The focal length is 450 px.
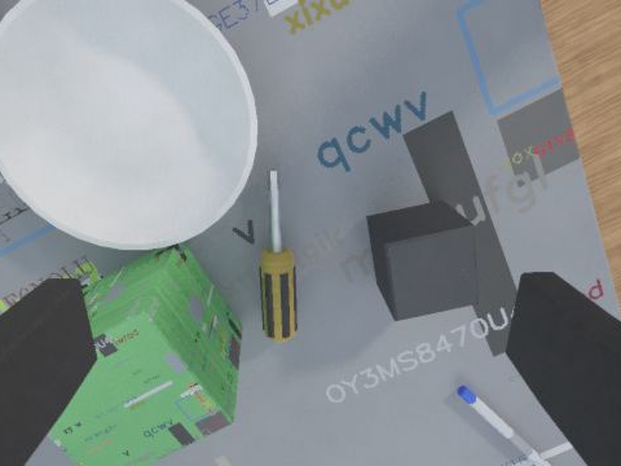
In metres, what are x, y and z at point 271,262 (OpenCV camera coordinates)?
(-0.020, 0.015, 0.229)

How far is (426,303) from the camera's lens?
21.7 centimetres

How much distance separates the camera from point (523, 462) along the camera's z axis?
1.052ft

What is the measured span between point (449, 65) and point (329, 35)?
6.0cm

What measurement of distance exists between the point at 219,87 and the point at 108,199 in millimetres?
78

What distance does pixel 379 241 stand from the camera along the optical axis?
0.216 metres

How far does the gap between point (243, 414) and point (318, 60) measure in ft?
0.698

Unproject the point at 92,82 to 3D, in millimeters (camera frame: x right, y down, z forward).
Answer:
(-99, -68, 204)

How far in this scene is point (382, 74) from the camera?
21.8cm

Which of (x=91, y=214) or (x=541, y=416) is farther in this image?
(x=541, y=416)

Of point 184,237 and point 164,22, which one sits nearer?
point 164,22

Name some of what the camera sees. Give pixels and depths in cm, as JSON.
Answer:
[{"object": "screwdriver", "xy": [277, 273], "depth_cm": 23.1}, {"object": "box", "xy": [153, 364], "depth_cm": 17.6}, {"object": "bowl", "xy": [118, 118], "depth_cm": 21.1}, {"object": "pencil", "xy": [501, 426], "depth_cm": 29.7}, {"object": "cube", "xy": [423, 259], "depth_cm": 20.9}]

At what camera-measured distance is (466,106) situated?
228 mm

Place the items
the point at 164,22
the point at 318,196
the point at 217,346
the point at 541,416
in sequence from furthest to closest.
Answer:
the point at 541,416 > the point at 318,196 > the point at 217,346 > the point at 164,22

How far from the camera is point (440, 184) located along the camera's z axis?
0.241 meters

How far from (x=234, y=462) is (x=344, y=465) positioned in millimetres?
74

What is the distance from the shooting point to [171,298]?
193mm

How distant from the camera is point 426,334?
0.901 ft
